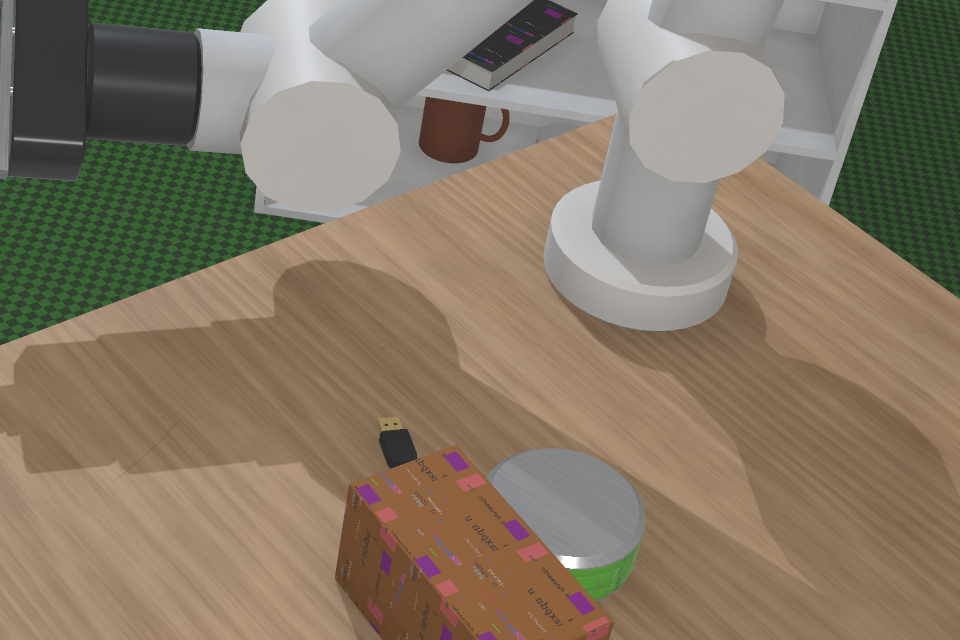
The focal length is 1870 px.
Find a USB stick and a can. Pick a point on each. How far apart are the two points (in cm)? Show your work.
USB stick: pixel (395, 442), depth ≈ 100.2 cm
Can: pixel (576, 512), depth ≈ 94.5 cm
Difference in the image plane ≈ 9.9 cm
Depth difference = 100.2 - 94.5 = 5.7 cm
Distance = √(difference in the image plane² + depth difference²) = √(9.9² + 5.7²) = 11.4 cm
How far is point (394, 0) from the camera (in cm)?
100.5
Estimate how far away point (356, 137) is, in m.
1.032
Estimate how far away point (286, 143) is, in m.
1.029
